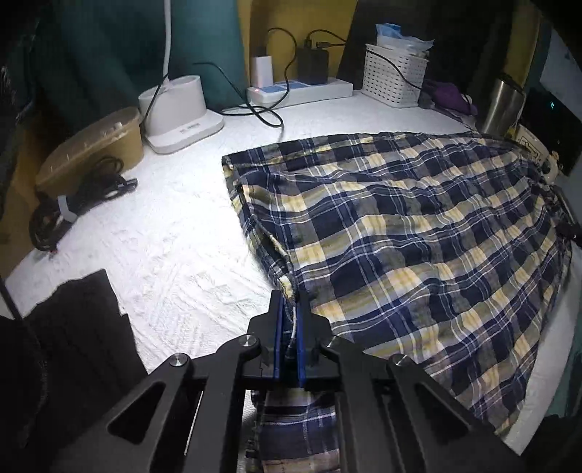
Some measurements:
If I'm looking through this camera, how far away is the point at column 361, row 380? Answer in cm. Approximately 5.6 cm.
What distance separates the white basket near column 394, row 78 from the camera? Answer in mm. 285 mm, roughly.
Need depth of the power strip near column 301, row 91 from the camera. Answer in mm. It's 299 mm away.
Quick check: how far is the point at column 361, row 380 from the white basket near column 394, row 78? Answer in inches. ~17.1 in
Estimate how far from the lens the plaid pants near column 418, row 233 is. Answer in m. I'd say 0.144 m.
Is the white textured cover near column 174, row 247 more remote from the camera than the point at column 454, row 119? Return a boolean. False
